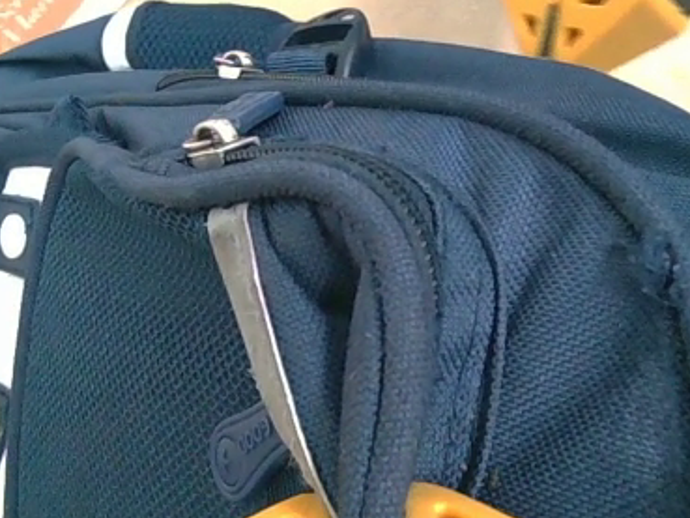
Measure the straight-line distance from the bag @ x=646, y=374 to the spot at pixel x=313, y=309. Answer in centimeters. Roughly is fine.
approx 5 centimeters
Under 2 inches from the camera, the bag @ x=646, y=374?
No
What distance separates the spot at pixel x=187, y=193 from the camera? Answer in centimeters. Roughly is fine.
11 centimeters from the camera.
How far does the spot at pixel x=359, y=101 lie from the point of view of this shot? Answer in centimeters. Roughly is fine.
It's 14 centimeters away.
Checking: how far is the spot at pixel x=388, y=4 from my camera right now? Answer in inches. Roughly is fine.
The spot at pixel x=388, y=4 sits about 15 inches away.
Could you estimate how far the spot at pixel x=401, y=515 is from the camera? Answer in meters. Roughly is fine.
It's about 0.08 meters away.
